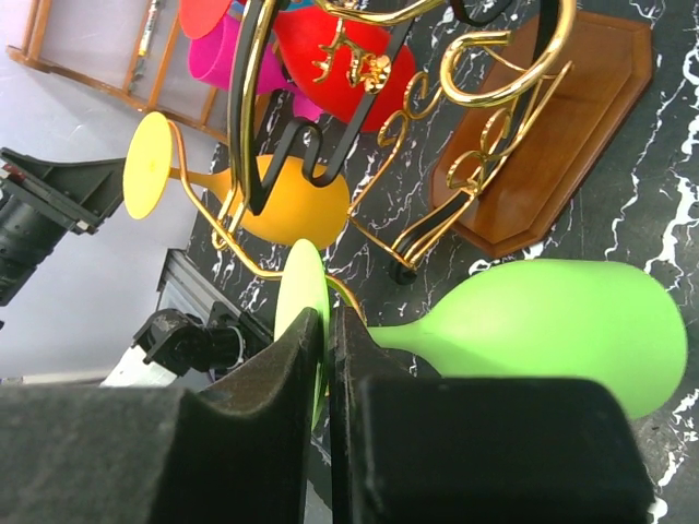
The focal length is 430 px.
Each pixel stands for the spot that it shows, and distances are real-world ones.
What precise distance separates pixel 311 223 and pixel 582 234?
228mm

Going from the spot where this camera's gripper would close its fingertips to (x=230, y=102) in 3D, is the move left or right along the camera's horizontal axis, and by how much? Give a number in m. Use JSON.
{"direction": "left", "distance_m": 0.050}

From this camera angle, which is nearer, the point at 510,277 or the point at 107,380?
the point at 510,277

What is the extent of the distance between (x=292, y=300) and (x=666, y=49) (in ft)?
1.172

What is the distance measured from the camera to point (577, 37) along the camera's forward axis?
0.360m

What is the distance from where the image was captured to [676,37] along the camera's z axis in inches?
12.75

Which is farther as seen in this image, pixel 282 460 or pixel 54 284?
pixel 54 284

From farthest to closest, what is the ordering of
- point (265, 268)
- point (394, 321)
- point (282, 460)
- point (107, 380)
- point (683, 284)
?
point (265, 268) > point (107, 380) > point (394, 321) > point (683, 284) > point (282, 460)

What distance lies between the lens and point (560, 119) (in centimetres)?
36.1

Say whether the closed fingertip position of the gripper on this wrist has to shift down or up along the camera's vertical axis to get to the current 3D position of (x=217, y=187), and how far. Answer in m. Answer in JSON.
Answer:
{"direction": "up", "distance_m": 0.078}

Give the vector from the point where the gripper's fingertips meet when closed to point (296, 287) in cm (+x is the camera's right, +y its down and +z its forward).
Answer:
(-1.3, -0.8, 2.2)

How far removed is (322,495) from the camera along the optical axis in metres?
0.527

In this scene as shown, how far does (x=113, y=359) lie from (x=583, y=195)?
0.897 metres

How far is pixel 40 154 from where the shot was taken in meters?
0.658

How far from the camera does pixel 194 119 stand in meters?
0.770

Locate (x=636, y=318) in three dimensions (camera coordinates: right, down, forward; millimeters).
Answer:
(108, 20, 160)

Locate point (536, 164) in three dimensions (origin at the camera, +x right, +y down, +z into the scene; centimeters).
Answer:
(16.2, -8.8, 37.1)

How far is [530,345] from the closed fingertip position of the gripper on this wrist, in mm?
76

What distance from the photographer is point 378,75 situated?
0.814 feet

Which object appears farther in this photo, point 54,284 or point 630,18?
point 54,284

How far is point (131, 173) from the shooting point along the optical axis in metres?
0.316

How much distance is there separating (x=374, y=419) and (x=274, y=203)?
1.061 ft

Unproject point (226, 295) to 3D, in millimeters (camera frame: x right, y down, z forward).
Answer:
(-205, 49, 713)

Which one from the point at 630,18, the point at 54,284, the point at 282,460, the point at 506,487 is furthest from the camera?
the point at 54,284

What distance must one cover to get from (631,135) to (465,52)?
0.629ft

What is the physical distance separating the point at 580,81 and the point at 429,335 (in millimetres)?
302

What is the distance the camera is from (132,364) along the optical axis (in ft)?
1.816
